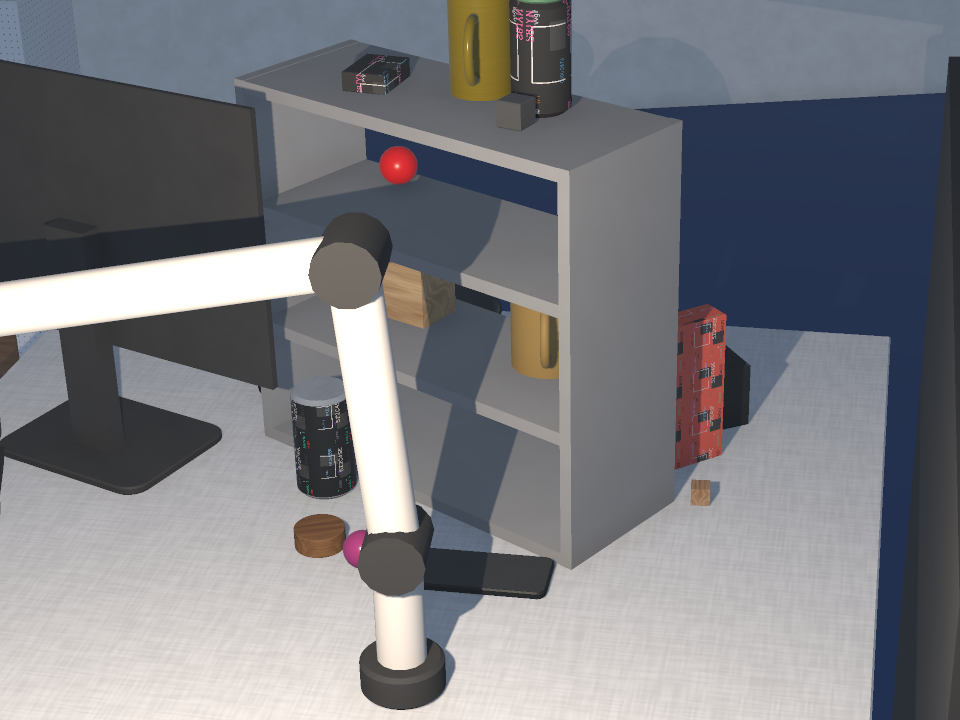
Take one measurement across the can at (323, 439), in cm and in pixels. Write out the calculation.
True span ≈ 13.2 cm
Edges: (318, 377), (328, 498)
Span in the image = √((328 − 318)² + (498 − 377)²) = 121 px
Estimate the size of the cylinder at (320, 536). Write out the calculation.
True span ≈ 5.3 cm
Edges: (294, 536), (345, 536)
Span in the image = 345 − 294 = 51 px
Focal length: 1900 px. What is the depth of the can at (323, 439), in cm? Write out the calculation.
Distance from the camera = focal length × true span / span in the image = 1900 × 13.2 / 121 = 207.3 cm
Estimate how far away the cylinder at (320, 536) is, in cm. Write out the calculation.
Distance from the camera = focal length × true span / span in the image = 1900 × 5.3 / 51 = 197.5 cm
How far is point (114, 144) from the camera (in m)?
2.002
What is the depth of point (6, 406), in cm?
229.8
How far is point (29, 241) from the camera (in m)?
2.136
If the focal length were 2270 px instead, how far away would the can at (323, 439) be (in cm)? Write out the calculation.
Distance from the camera = focal length × true span / span in the image = 2270 × 13.2 / 121 = 247.6 cm
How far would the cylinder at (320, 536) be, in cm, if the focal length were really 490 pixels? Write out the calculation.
Distance from the camera = focal length × true span / span in the image = 490 × 5.3 / 51 = 50.9 cm
